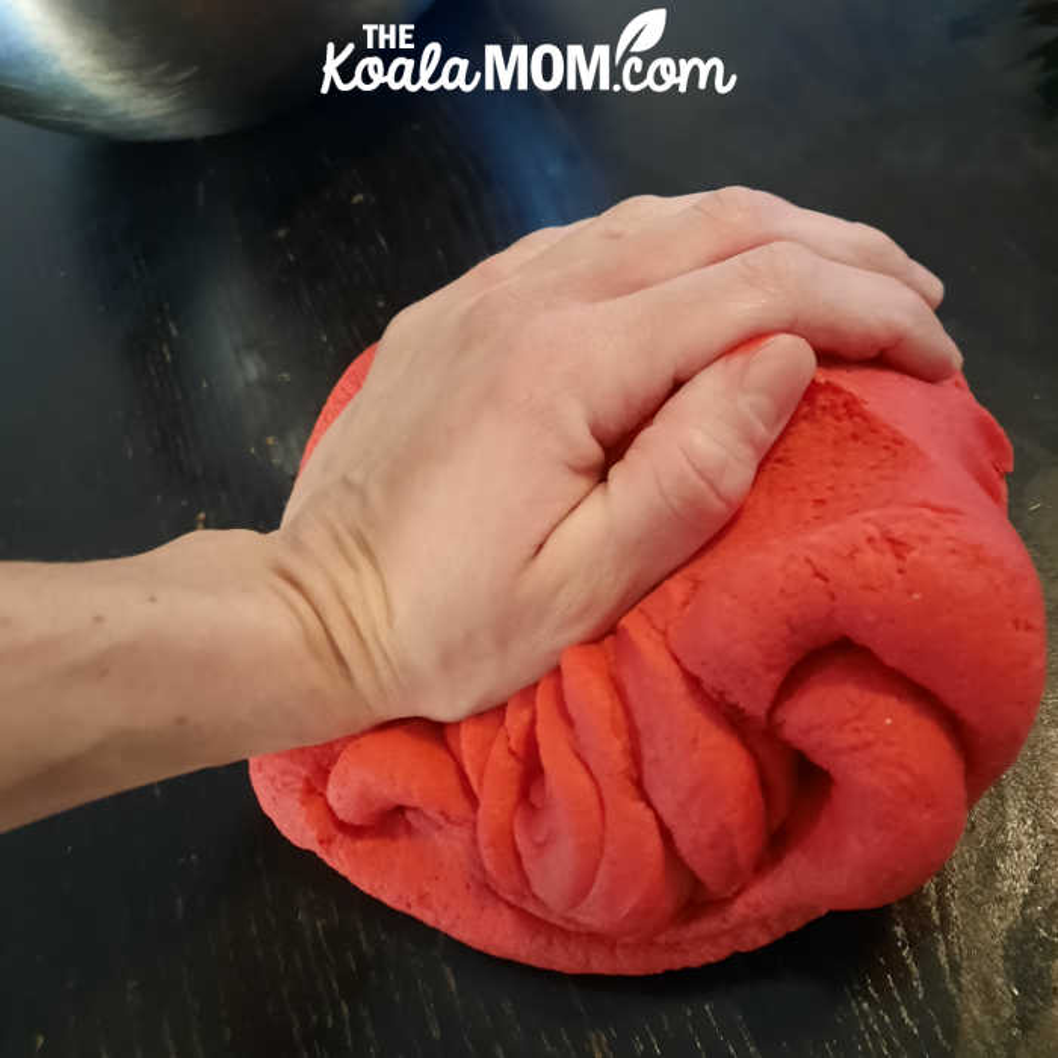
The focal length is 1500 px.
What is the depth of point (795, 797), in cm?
39.4
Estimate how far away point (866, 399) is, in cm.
37.3
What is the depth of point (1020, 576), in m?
0.344
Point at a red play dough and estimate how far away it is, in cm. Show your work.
Position in the image: (723, 717)
Opposite edges: (390, 904), (1019, 541)
Size in pixels = sqrt((1019 - 390)**2 + (904 - 541)**2) = 726 px
Actual size ~ 18.0 cm
Distance from the camera = focal length * actual size / size in pixels = 1500 * 18.0 / 726 = 37.2 cm
